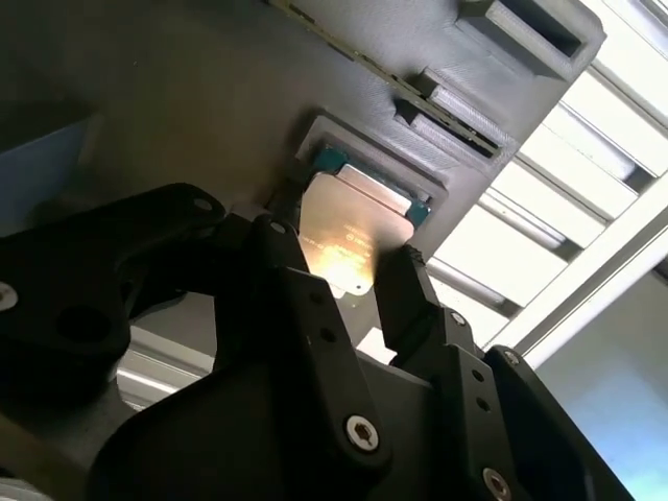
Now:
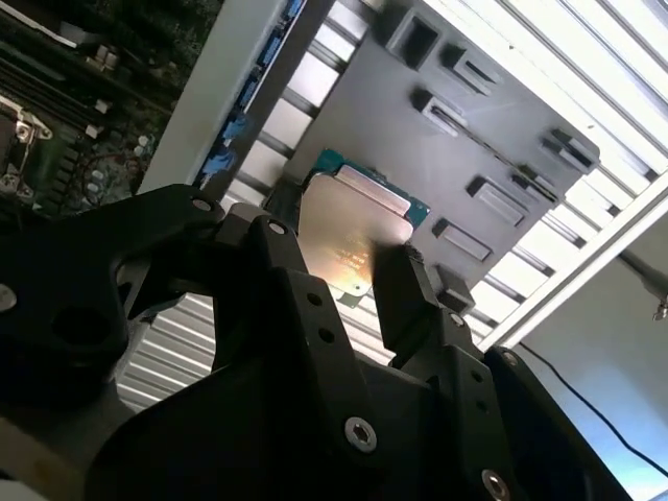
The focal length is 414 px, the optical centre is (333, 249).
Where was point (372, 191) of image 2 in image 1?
moved
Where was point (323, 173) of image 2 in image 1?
moved
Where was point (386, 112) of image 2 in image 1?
out of view
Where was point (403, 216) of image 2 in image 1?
moved
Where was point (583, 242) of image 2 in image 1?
[576, 249]
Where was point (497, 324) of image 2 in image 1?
hidden
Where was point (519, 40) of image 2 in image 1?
out of view
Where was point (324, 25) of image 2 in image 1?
out of view
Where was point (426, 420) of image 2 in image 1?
on the gripper
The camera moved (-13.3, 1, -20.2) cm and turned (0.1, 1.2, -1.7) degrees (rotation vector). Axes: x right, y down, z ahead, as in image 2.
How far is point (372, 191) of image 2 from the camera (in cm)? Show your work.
Same point in image 1: it moved, so can't triangulate
Depth by eye ≈ 13.9 cm
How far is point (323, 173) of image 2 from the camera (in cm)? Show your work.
Same point in image 1: it moved, so can't triangulate
Depth by eye ≈ 13.5 cm
